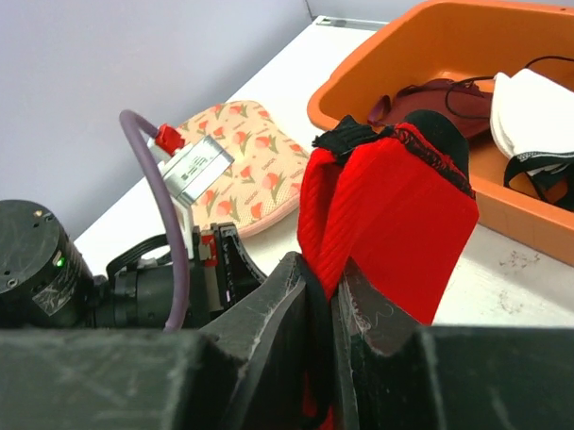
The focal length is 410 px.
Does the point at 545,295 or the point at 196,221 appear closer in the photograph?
the point at 545,295

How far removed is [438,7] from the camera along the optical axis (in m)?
0.54

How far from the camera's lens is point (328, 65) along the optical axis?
2.423ft

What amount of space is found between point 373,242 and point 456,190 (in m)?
0.05

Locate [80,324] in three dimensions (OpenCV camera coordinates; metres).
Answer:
(-0.116, 0.062, 0.242)

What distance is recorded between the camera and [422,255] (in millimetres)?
159

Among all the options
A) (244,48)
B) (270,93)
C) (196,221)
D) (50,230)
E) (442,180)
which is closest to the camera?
(442,180)

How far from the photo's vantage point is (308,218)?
125 millimetres

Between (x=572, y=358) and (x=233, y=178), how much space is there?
1.786 feet

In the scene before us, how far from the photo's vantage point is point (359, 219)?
0.12m

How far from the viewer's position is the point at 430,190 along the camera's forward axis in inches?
5.74

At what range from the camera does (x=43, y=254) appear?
0.21m

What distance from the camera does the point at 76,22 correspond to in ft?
2.03

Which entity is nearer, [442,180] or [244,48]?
[442,180]

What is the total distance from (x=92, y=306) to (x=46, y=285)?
46 mm

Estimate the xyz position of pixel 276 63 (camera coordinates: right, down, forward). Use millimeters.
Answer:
(-20, -298, 808)

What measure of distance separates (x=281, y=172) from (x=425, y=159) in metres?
0.39

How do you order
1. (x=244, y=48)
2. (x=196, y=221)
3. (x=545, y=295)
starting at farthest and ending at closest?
1. (x=244, y=48)
2. (x=196, y=221)
3. (x=545, y=295)

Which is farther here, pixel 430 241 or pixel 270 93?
pixel 270 93

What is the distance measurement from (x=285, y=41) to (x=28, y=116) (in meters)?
0.51

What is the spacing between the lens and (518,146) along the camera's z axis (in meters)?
0.37

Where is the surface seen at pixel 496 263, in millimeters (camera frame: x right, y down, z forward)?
(211, 49, 396)
